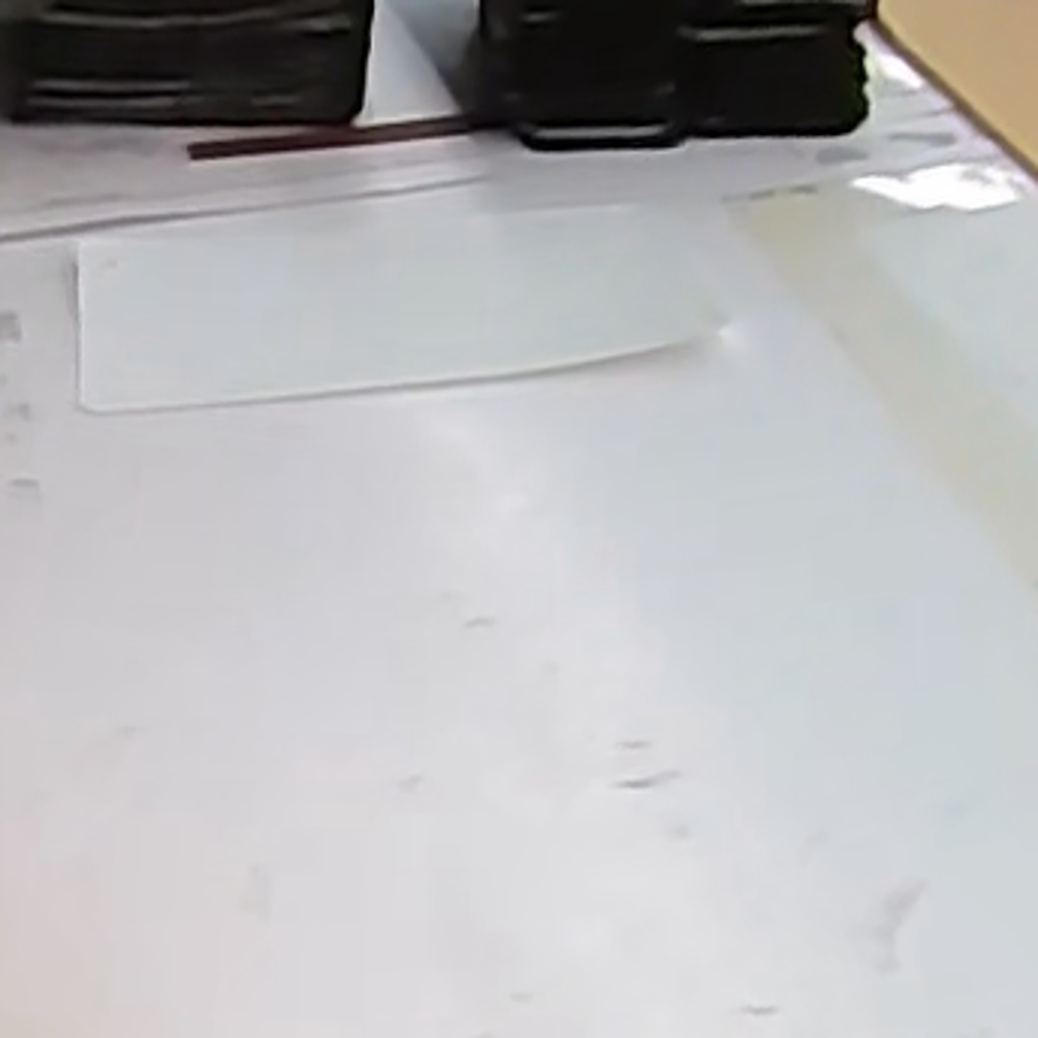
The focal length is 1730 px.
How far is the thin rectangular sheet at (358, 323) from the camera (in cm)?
65.3
